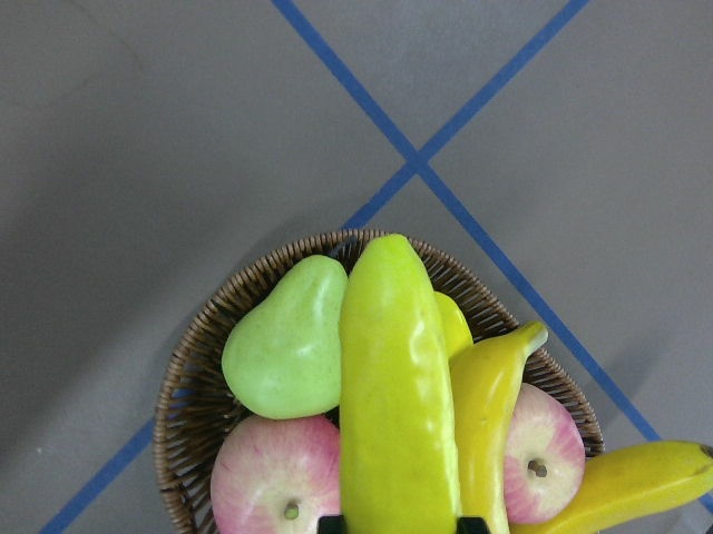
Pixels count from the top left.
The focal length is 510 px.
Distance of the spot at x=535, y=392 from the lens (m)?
0.313 m
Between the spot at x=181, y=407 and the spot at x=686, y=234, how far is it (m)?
0.399 m
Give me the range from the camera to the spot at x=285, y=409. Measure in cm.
26.8 cm
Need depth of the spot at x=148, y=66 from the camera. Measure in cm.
30.6 cm
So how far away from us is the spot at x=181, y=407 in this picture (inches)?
11.4 in
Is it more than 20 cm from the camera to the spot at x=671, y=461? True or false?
true
